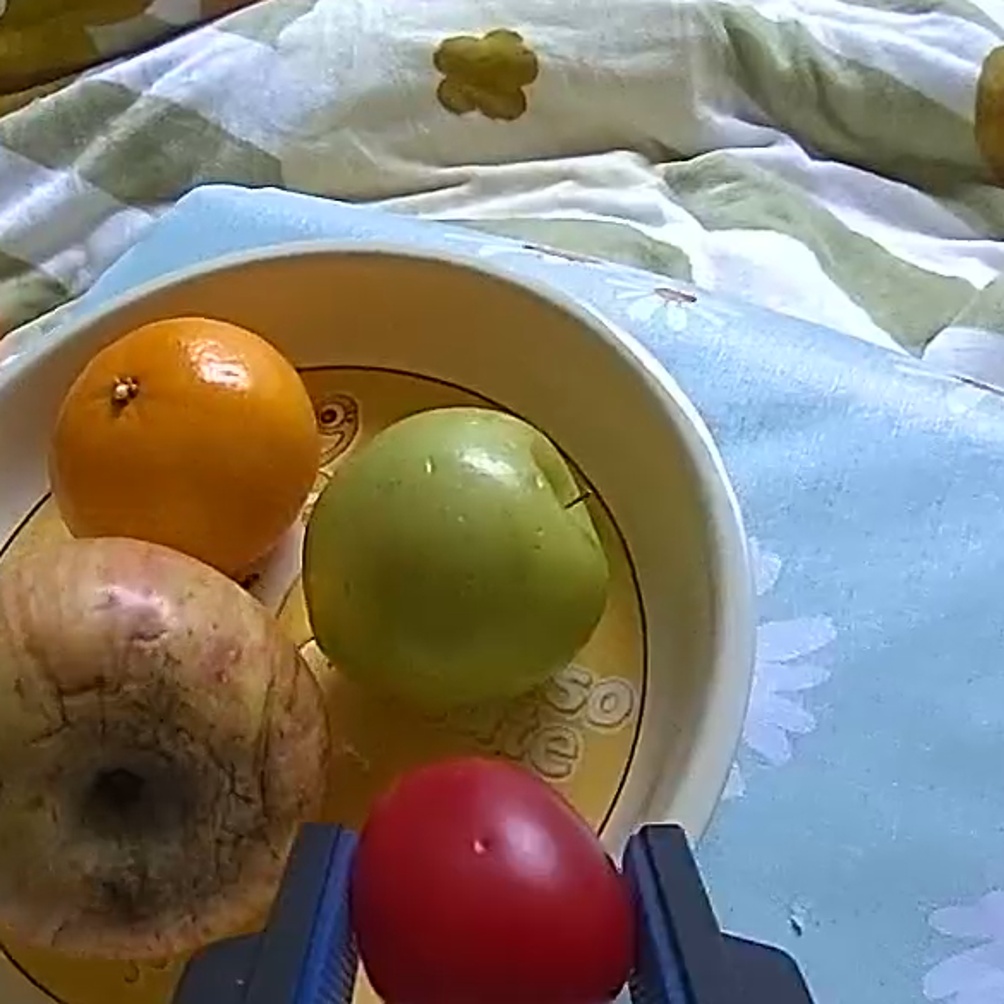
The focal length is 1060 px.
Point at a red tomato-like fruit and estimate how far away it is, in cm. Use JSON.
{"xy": [493, 912], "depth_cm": 10.3}
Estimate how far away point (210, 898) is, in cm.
15.2
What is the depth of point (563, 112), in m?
0.584
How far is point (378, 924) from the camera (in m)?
0.108
